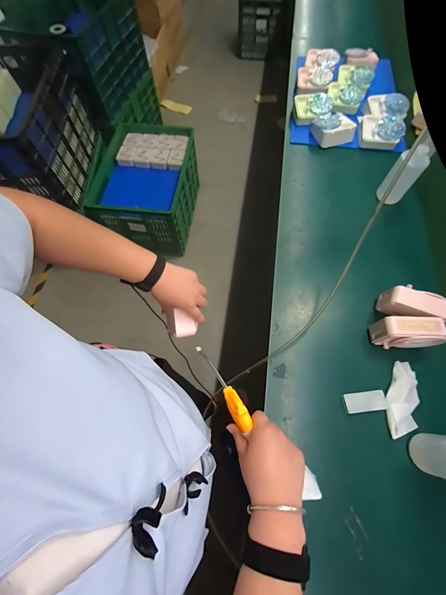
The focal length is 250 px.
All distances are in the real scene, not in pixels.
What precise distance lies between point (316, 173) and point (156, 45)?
1694 mm

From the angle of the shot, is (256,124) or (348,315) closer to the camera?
(348,315)

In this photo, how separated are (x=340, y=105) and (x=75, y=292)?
171.8cm

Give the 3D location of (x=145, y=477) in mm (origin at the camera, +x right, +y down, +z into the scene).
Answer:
(-67, 155, 219)

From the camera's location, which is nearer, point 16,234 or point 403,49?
point 16,234

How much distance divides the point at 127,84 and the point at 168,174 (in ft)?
2.022

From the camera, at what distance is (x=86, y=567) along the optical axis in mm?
160

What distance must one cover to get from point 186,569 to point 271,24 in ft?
9.686

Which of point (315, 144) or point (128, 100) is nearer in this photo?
point (315, 144)

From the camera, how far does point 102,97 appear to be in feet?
4.402

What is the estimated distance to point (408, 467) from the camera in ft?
1.730

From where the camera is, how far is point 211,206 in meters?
1.786

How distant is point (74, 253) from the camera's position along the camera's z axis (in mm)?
396

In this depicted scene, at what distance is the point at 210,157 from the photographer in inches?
74.69

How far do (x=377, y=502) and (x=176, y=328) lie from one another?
0.539 m

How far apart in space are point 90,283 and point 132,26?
1.450m

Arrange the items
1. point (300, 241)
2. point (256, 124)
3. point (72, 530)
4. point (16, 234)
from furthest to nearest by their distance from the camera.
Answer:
point (256, 124)
point (300, 241)
point (16, 234)
point (72, 530)

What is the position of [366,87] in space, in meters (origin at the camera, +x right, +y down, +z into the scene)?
(0.533, -0.779, 0.943)

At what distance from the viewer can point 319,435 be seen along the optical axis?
1.840 feet

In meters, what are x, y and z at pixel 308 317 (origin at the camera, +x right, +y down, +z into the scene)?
(0.220, 0.052, 0.654)

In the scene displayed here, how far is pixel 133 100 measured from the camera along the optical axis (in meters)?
1.561

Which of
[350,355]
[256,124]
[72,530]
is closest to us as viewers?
[72,530]

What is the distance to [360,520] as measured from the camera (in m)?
0.500
